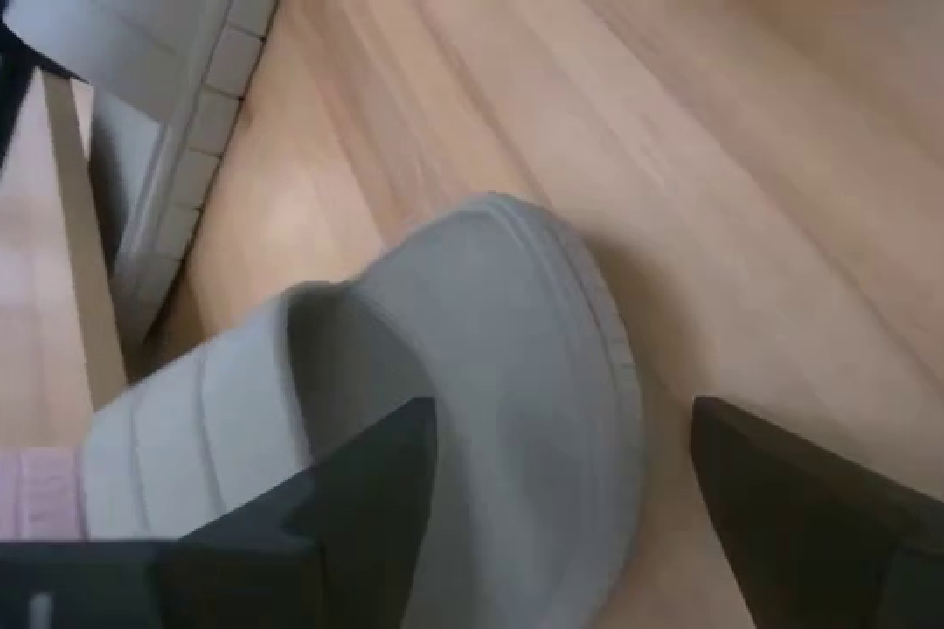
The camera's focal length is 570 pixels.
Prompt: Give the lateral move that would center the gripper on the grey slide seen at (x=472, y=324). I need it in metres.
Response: Around 0.021 m to the left.

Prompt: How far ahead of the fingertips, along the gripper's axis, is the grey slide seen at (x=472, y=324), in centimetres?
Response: Approx. 1.6 cm.

